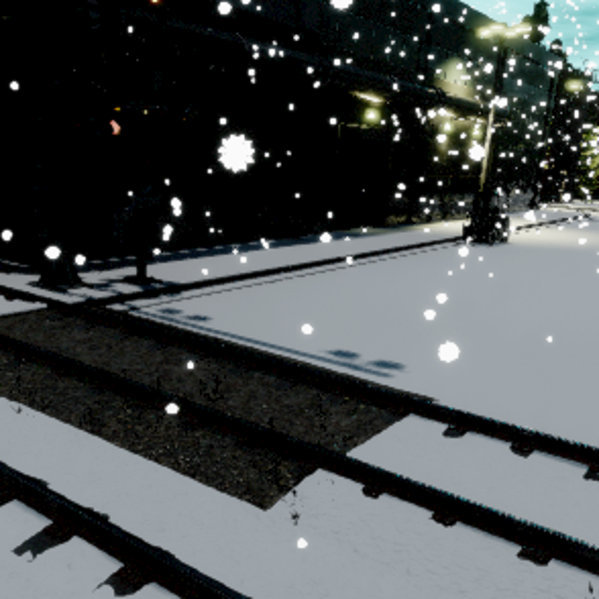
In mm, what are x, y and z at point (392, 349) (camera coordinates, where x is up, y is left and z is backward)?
(-914, -1568, -11712)

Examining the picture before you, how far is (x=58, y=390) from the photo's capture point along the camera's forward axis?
8125 millimetres

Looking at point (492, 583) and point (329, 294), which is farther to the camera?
point (329, 294)

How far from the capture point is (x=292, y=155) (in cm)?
2431

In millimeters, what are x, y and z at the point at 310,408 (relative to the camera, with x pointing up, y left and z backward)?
(-1412, -104, -8332)

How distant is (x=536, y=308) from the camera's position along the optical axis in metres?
16.2

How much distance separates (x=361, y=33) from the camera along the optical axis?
2760 cm

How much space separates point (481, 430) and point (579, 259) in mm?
20070

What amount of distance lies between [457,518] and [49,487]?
3.62m

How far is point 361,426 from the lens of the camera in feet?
25.9

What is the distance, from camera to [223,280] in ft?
53.1

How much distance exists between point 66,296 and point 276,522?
8755 millimetres

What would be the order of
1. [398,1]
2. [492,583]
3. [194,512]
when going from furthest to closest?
[398,1]
[194,512]
[492,583]

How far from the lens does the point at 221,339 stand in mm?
11400

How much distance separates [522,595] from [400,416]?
3367 mm

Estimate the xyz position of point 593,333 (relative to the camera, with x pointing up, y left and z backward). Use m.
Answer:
(-0.74, -5.92, -14.07)

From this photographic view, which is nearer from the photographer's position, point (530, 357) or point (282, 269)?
point (530, 357)

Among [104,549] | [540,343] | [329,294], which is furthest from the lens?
[329,294]

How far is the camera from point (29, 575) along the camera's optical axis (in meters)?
4.42

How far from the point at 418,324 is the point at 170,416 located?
7.31 m

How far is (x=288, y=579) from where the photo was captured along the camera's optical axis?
4693mm

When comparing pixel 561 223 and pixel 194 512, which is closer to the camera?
pixel 194 512

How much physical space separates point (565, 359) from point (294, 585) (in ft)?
28.4
